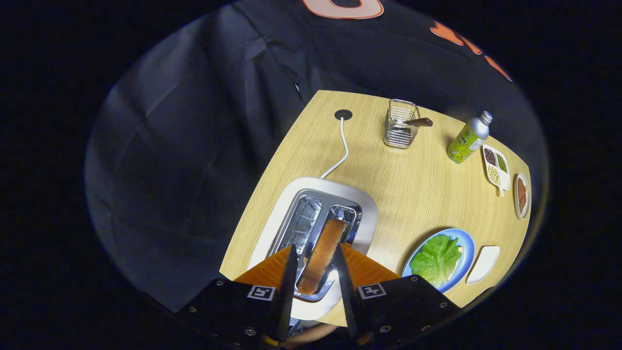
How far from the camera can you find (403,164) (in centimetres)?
35.4

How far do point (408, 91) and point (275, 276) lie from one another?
74.8 centimetres

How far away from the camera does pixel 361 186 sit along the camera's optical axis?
35.8 cm

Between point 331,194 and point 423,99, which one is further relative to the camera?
point 423,99

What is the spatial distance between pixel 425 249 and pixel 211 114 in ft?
2.774

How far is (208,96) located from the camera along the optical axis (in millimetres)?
445

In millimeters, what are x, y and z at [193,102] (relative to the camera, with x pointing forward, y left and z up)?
(395, 467, 344)

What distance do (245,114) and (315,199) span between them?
72.5 centimetres

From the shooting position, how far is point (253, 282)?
2.89 inches

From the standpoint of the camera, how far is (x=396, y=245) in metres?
0.283

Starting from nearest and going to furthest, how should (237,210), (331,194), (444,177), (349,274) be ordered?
(349,274) < (331,194) < (444,177) < (237,210)

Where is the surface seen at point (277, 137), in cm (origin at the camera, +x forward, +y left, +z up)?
(88.9, 22.6, 29.8)

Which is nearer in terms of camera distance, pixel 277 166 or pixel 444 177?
pixel 444 177

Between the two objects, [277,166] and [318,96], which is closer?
[277,166]

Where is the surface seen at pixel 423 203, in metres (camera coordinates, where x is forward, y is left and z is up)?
(0.304, -0.249, -0.060)

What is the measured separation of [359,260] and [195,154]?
0.675 metres

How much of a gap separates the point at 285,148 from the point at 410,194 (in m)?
0.368

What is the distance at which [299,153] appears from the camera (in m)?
0.439

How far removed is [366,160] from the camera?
15.03 inches

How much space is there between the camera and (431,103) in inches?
17.26

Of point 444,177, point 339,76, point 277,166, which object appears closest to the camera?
point 444,177

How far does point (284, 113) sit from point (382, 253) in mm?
870

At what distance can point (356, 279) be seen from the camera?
3.10 inches
